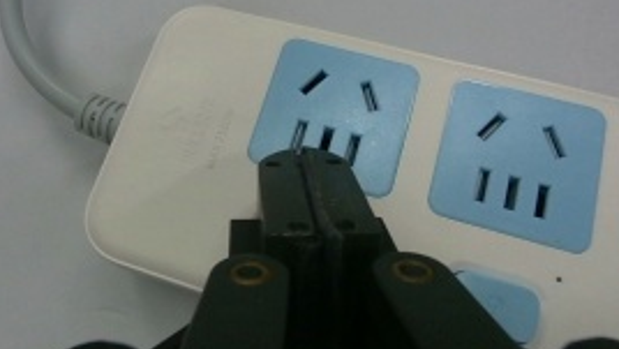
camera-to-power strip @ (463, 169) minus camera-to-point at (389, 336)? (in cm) ~4.8 cm
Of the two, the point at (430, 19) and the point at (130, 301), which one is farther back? the point at (430, 19)
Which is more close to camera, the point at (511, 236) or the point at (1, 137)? the point at (511, 236)
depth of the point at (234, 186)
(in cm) ~11.5 cm
